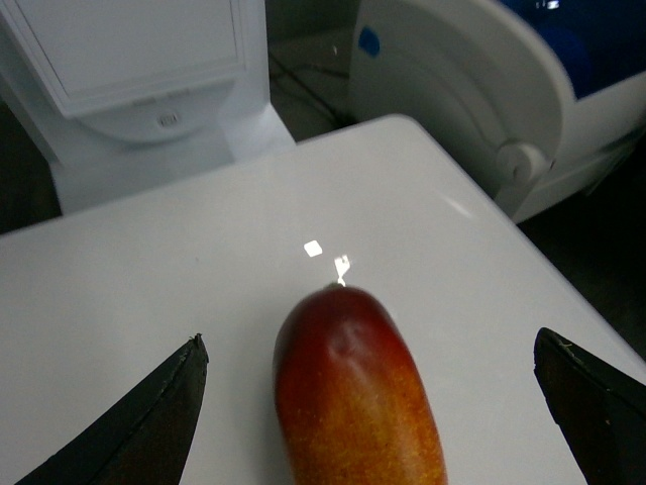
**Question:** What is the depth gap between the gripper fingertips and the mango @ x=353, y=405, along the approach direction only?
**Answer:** Roughly 2.1 cm.

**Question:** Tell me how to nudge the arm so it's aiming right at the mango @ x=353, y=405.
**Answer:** Left 0.1 cm and down 4.9 cm.

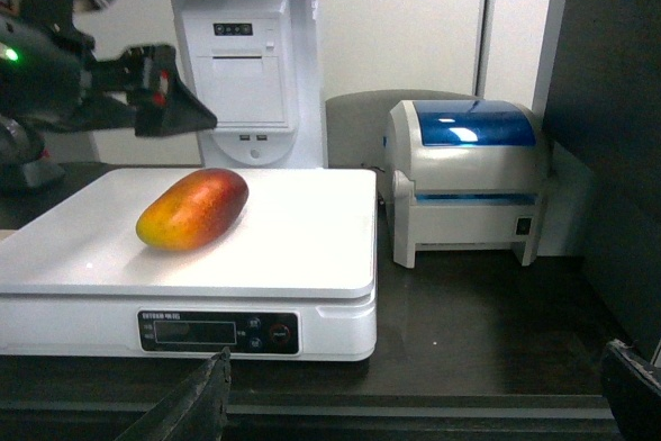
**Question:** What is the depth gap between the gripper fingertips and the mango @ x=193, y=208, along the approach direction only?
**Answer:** Roughly 27.7 cm.

